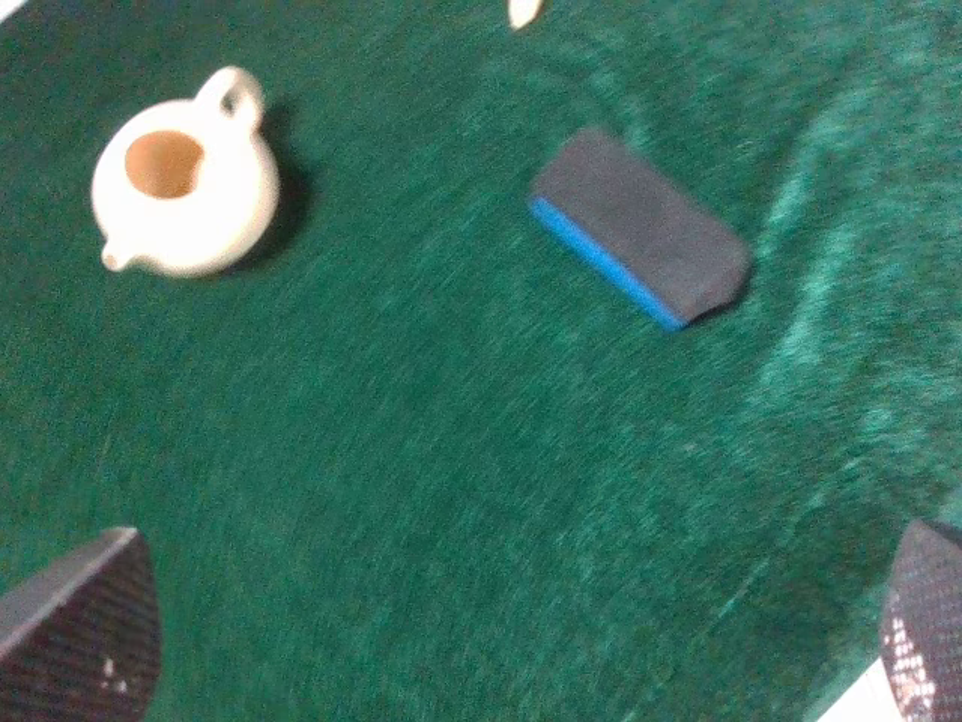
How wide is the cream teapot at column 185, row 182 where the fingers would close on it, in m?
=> 0.093
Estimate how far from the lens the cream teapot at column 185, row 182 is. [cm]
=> 49.8
